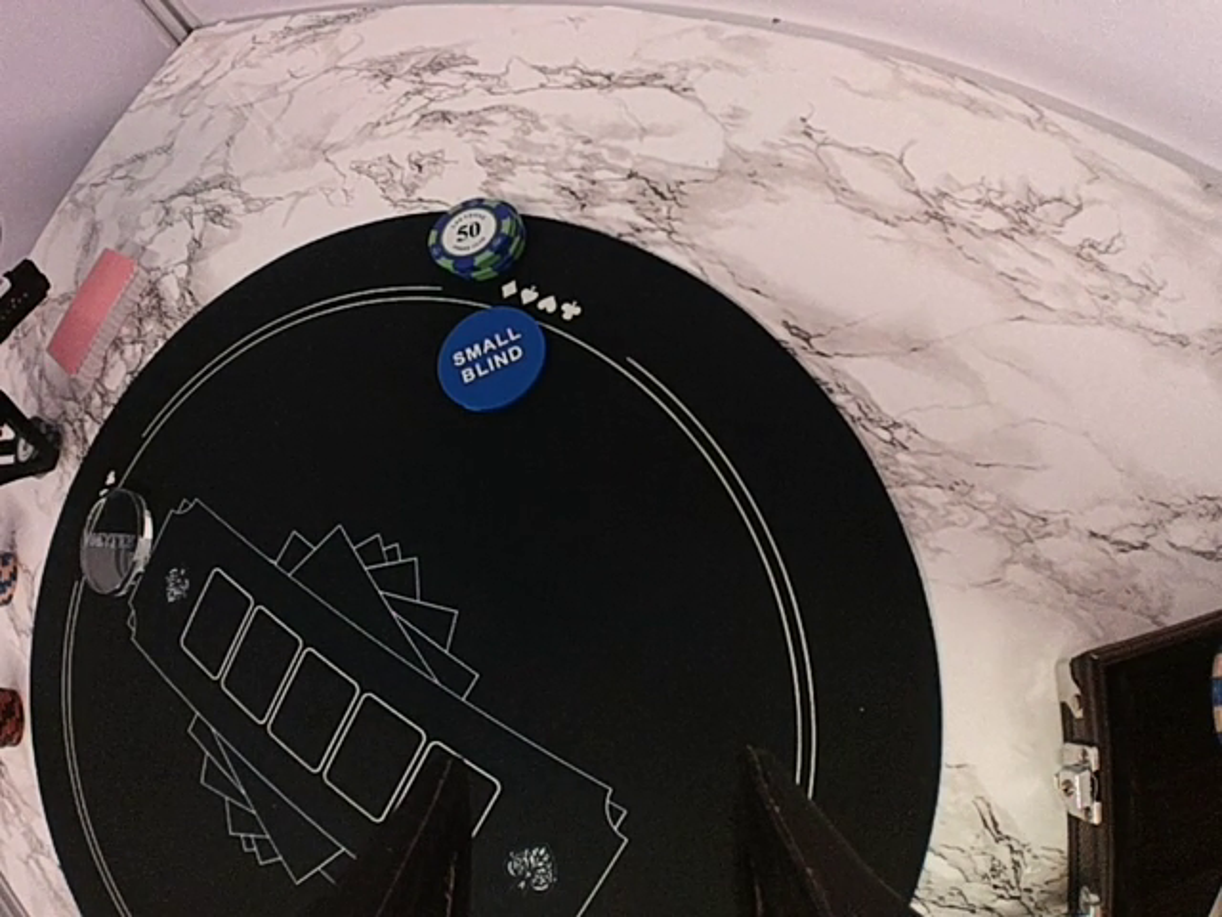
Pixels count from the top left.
Not the length, the width: how wide is the blue small-blind disc located at 489,362? I need it in cm. Format: JSON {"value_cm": 4.8}
At what distance from the camera does the blue small-blind disc located at 489,362 appear? I need it in cm. Format: JSON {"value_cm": 27.5}
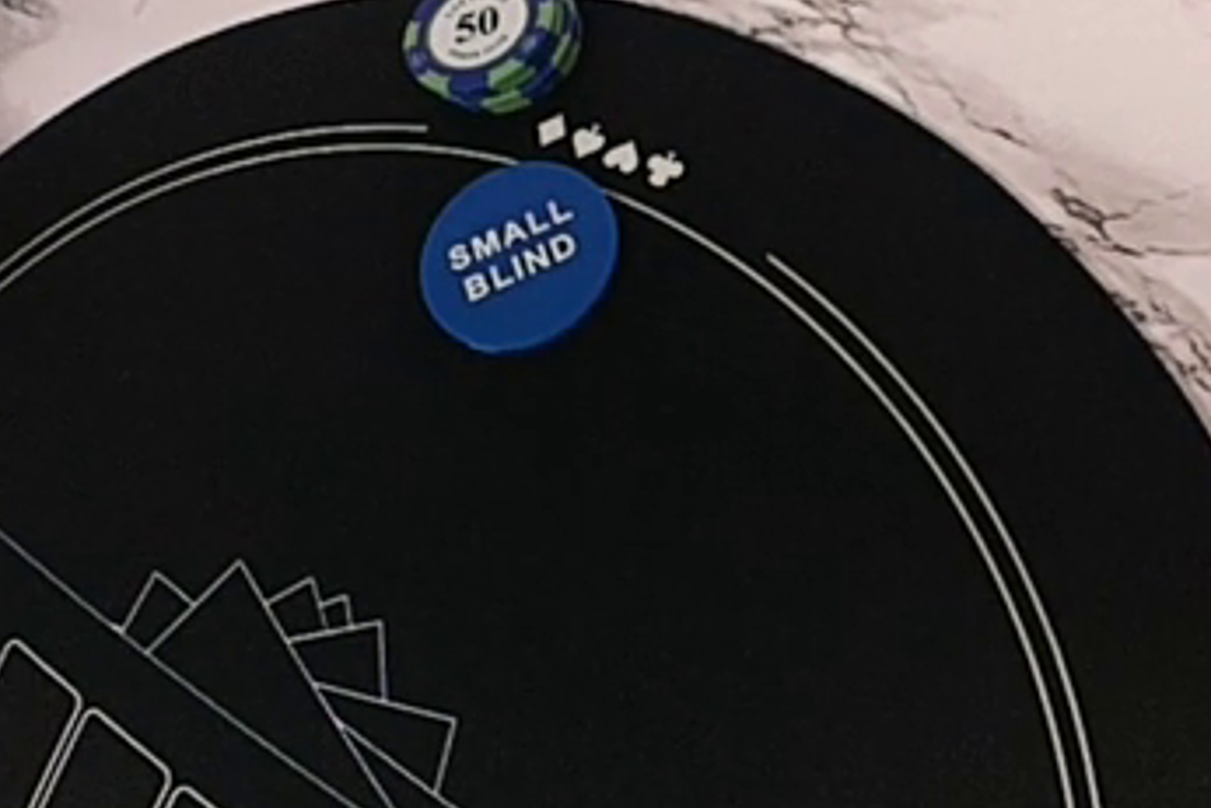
At what distance from the camera does the blue small-blind disc located at 516,257 appear? I need it in cm. Format: JSON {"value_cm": 27.5}
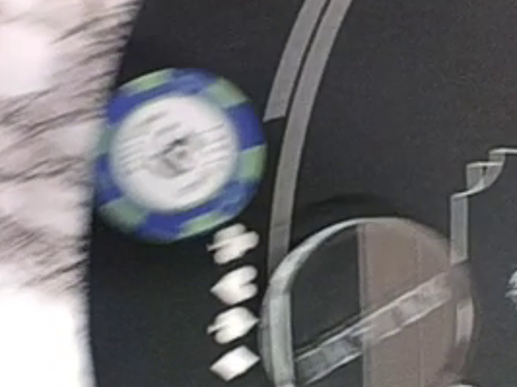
At what distance from the camera does the chip located at 181,162 appear? I need it in cm. Format: JSON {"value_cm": 15.4}
